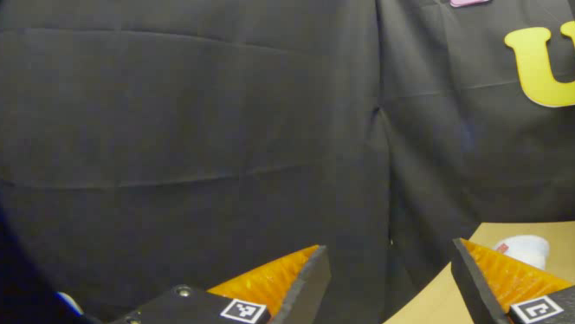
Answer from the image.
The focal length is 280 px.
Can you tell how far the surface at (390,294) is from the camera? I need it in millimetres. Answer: Roughly 1321 mm
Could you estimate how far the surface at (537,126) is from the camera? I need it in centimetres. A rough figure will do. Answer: Roughly 79 cm
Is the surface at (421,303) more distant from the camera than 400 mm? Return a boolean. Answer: True
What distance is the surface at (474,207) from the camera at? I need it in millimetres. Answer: Roughly 1093 mm
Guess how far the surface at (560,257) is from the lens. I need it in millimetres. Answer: Roughly 526 mm
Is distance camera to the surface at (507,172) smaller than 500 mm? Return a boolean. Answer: False
